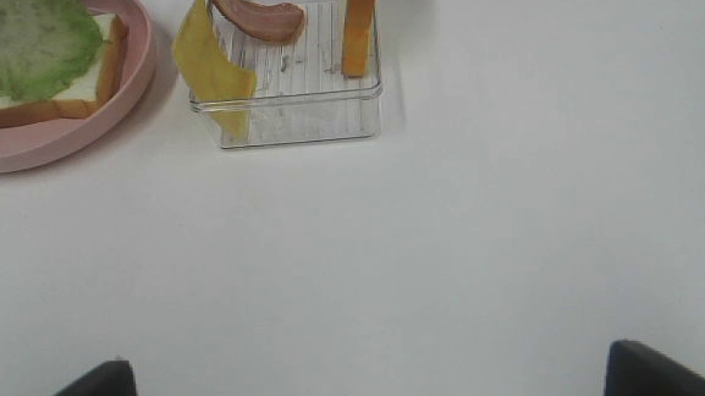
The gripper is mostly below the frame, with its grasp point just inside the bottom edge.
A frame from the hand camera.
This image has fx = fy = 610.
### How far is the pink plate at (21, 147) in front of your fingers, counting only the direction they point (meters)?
0.36m

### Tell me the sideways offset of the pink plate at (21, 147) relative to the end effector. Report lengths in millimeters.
246mm left

